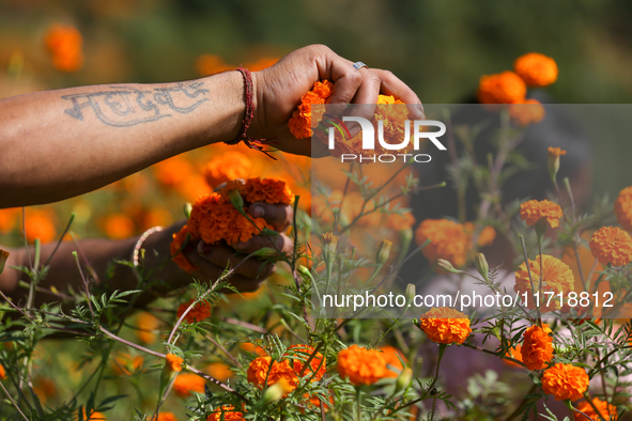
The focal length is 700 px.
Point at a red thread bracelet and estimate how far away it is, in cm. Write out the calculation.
Location: (248, 115)
Edge pixels: (245, 68), (250, 147)
Apparent size = sqrt((250 - 245)^2 + (147 - 68)^2) = 79 px
Real size: about 6.5 cm
Distance from the camera = focal length * real size / apparent size = 700 * 6.5 / 79 = 57.6 cm
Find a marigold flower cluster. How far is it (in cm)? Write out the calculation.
Location: (228, 217)
Edge pixels: (171, 250), (284, 182)
Apparent size = sqrt((284 - 171)^2 + (250 - 182)^2) = 132 px
Real size: about 10.5 cm
Distance from the camera = focal length * real size / apparent size = 700 * 10.5 / 132 = 55.7 cm
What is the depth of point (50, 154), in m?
0.479
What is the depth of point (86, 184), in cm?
49.9
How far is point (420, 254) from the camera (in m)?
0.560
